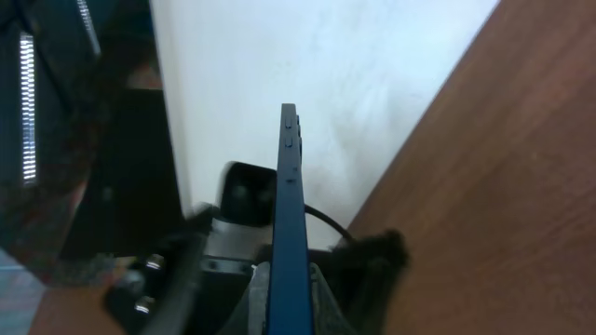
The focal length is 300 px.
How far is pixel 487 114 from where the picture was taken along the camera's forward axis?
1.168ft

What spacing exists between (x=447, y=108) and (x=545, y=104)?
13.6 centimetres

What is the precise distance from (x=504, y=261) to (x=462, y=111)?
190mm

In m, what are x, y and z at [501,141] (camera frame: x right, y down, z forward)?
(0.231, -0.028, 0.336)

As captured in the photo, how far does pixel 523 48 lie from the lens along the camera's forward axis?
0.316 metres

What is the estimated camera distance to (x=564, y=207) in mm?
270

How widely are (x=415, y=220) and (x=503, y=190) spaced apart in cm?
16.7

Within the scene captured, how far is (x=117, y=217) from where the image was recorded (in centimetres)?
104.9

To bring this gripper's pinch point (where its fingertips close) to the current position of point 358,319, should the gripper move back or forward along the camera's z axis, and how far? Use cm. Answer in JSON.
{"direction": "forward", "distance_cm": 6.5}

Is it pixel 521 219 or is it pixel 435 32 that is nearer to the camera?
pixel 521 219

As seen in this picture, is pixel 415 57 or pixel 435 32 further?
pixel 415 57

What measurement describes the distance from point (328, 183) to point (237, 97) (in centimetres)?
25.9

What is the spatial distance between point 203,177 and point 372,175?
1.042 ft

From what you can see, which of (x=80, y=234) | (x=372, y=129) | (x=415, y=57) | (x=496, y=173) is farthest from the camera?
(x=80, y=234)

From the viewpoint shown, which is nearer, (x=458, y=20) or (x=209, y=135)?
(x=458, y=20)

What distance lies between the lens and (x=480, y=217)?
0.359 meters

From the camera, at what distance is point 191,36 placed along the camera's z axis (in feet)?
1.143

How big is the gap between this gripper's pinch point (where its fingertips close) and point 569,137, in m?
0.308

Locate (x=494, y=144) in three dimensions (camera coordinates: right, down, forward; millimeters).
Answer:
(229, -25, 346)

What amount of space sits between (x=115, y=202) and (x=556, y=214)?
1172mm

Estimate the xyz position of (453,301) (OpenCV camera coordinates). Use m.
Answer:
(0.207, 0.177, 0.394)

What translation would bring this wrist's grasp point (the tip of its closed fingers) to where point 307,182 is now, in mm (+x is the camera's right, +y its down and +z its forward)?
(24, -3, 489)

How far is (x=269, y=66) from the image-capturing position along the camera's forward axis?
0.386 metres

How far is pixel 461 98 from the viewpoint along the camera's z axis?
0.398m

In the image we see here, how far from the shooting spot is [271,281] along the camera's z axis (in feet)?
0.253

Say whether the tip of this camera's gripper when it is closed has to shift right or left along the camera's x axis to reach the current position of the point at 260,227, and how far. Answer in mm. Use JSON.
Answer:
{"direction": "left", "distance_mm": 26}

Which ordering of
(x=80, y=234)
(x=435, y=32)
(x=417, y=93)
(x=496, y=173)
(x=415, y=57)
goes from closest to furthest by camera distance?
(x=496, y=173) < (x=435, y=32) < (x=415, y=57) < (x=417, y=93) < (x=80, y=234)
